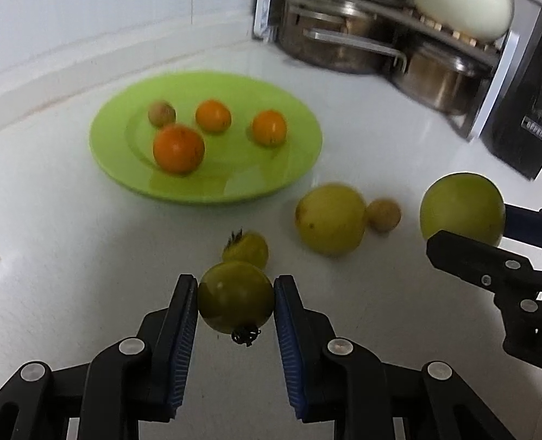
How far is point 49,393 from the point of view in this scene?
5.9 centimetres

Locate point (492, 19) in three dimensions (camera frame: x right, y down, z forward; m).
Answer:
(0.296, -0.246, 0.299)

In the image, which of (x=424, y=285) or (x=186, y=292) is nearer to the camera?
(x=186, y=292)

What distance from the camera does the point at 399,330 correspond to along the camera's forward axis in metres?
0.206

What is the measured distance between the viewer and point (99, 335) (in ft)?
0.563

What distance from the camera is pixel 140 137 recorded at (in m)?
0.293

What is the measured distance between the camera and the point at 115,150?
261 millimetres

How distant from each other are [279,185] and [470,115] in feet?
1.361

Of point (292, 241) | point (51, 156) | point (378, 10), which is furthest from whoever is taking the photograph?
point (378, 10)

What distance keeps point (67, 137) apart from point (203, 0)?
31.0 cm

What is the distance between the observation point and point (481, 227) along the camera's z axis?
138 mm

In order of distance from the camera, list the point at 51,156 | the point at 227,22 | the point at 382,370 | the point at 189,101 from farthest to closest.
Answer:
1. the point at 227,22
2. the point at 189,101
3. the point at 51,156
4. the point at 382,370

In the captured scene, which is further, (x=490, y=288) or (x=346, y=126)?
(x=346, y=126)

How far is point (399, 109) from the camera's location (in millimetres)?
434

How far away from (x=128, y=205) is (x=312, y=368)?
0.210 meters

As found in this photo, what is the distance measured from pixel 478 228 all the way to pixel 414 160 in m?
0.228

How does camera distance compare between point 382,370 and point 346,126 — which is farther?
point 346,126

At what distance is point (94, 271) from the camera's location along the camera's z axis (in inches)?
7.85

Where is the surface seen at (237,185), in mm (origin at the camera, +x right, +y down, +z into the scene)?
(-26, -26, 256)

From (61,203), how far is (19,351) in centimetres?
12.8

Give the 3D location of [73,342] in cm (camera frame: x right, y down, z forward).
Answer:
(-11.5, 7.6, 16.4)

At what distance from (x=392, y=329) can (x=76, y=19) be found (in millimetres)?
454

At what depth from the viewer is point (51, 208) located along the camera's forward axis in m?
0.226
